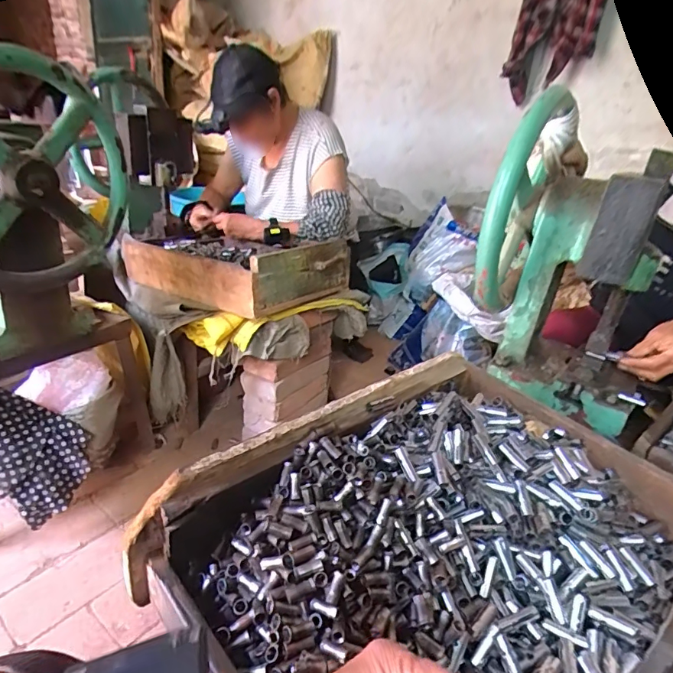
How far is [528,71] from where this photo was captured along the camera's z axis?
1810 millimetres

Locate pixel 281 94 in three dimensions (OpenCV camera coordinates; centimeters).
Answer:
(-15.6, -68.3, 135.7)

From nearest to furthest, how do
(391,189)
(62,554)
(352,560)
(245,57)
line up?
(352,560) < (62,554) < (245,57) < (391,189)

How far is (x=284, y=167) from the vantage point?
1.449 m

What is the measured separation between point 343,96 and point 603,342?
1795 millimetres

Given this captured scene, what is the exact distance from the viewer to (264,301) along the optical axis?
0.960 m

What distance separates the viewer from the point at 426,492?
478mm

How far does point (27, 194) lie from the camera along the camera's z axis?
683 mm

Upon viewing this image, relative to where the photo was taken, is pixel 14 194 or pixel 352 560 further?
pixel 14 194

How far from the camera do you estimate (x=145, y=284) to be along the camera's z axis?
1145 mm

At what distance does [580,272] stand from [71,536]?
3.456 feet

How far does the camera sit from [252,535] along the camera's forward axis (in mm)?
417

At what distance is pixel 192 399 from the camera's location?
1.238 m

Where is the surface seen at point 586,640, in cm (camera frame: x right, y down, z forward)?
(21.8, 26.6, 41.0)

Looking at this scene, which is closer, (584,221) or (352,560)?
(352,560)

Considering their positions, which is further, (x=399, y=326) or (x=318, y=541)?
(x=399, y=326)

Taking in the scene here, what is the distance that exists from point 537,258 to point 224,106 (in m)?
0.883

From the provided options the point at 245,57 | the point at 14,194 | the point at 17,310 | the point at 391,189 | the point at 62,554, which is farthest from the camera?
the point at 391,189

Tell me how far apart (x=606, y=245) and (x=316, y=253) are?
586mm

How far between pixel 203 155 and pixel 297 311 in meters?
1.453

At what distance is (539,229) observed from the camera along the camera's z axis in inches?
30.71

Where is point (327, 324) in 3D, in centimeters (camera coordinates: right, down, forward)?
(-2.4, -3.1, 126.3)

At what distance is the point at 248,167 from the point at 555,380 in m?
1.138
